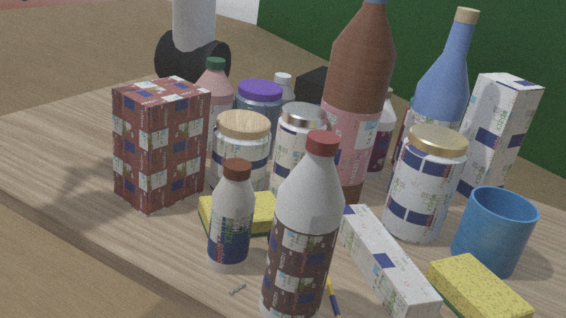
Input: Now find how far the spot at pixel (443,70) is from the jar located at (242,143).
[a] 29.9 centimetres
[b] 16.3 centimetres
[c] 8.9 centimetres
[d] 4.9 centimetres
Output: a
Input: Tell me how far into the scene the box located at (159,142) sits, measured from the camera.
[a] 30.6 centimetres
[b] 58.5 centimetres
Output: b
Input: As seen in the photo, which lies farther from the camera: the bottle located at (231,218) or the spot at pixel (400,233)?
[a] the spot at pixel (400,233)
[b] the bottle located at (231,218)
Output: a
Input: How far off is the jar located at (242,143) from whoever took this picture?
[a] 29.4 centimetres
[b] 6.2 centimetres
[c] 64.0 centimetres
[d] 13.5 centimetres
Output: c
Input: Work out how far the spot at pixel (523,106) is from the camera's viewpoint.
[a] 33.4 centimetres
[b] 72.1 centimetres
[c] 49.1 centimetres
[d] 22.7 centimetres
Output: b
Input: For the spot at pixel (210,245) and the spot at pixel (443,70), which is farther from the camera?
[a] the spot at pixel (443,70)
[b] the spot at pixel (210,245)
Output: a
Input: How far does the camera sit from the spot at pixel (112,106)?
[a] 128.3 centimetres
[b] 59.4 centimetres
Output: b
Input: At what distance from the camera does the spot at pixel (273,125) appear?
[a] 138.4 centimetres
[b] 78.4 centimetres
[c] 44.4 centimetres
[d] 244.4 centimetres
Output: b
